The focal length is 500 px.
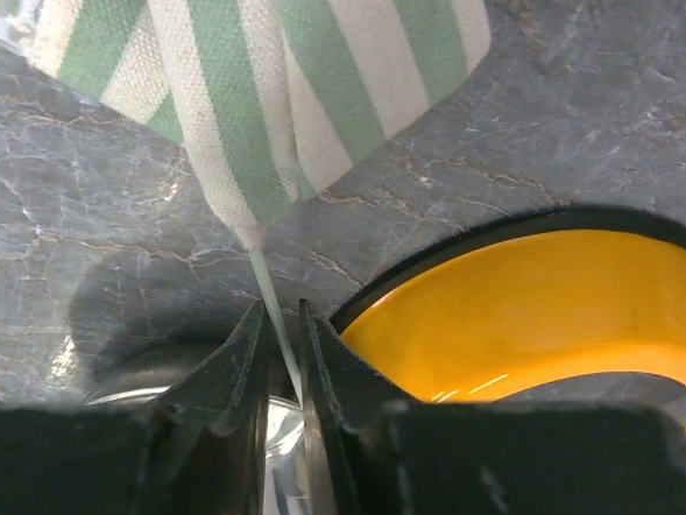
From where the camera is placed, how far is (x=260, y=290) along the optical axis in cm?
19.5

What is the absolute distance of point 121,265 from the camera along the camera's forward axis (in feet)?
0.576

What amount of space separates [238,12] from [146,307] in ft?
0.432

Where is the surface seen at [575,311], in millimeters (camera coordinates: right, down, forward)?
(81, 19, 186)

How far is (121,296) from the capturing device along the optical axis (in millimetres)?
185

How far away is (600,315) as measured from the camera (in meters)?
0.186

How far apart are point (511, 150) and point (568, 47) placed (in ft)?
0.115

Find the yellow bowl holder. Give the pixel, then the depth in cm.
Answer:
[557, 310], 18.6 cm

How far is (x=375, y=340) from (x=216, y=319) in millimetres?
65

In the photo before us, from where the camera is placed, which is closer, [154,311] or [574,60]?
[574,60]

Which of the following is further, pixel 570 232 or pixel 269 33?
pixel 570 232

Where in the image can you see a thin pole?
(266, 281)

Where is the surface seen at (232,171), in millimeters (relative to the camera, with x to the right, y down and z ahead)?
(-25, -19, 112)

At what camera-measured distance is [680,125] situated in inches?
7.18

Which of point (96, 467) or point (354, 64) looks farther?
point (354, 64)

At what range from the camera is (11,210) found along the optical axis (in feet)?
0.504

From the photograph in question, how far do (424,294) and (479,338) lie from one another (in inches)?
1.00

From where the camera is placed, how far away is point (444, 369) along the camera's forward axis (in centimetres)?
18.8

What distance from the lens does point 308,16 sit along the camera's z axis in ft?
0.313
